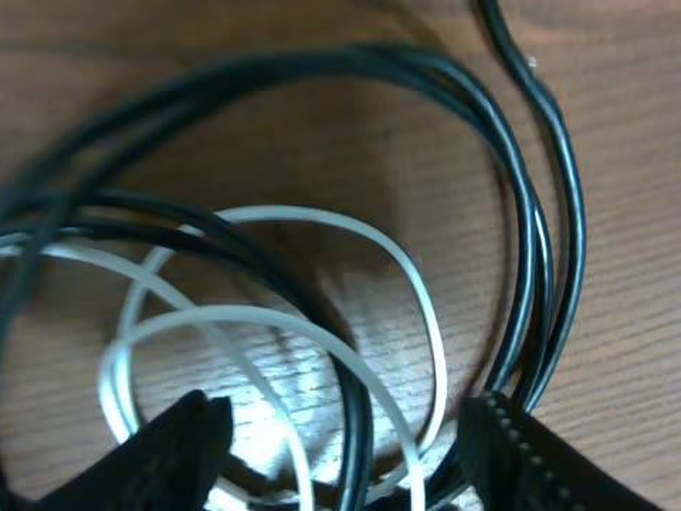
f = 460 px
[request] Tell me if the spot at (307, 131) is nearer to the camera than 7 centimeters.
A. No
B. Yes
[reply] A. No
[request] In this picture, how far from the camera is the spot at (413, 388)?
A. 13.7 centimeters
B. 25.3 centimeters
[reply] A. 13.7 centimeters
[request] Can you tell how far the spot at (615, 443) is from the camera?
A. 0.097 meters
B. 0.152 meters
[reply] B. 0.152 meters
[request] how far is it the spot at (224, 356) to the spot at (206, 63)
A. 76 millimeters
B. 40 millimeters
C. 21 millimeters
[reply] A. 76 millimeters
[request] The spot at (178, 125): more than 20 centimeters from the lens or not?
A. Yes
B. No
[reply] B. No
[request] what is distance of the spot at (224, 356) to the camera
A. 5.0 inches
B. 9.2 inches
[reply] A. 5.0 inches
